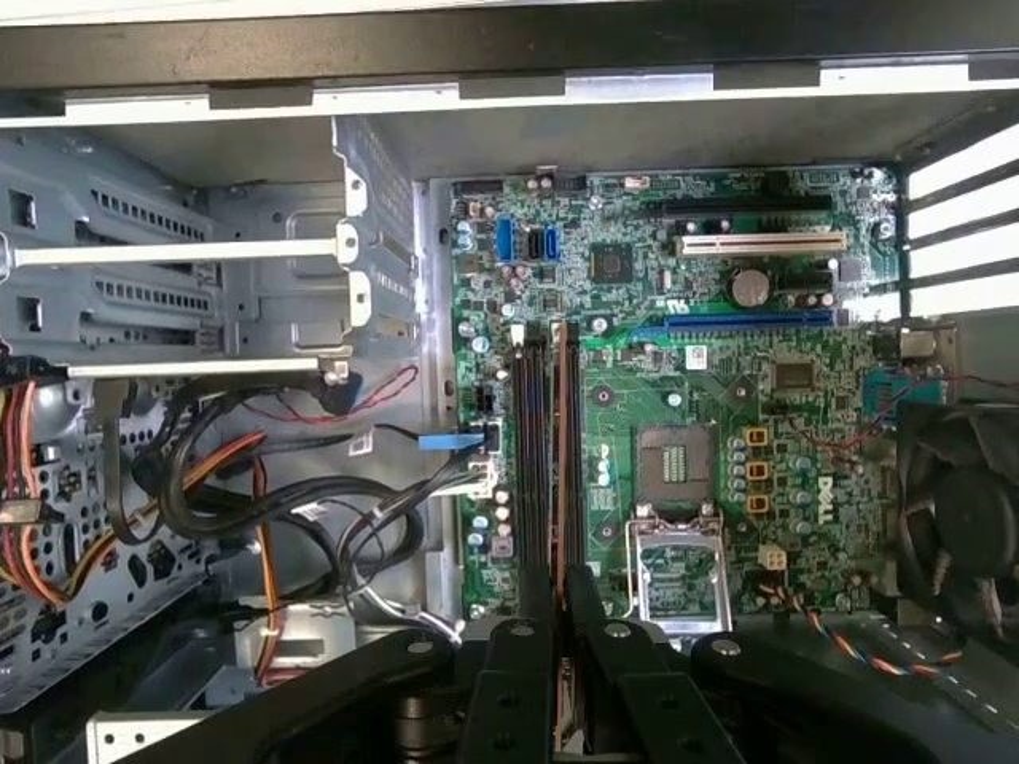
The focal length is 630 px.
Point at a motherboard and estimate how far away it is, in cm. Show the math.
Pixel: (702, 287)
Edge pixels: (674, 172), (680, 634)
Span in the image = √((680 − 674)² + (634 − 172)²) = 462 px
True span ≈ 24.7 cm
Depth = focal length × true span / span in the image = 630 × 24.7 / 462 = 33.7 cm
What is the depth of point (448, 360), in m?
0.356
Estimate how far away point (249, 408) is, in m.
0.341
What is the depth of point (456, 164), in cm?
32.0
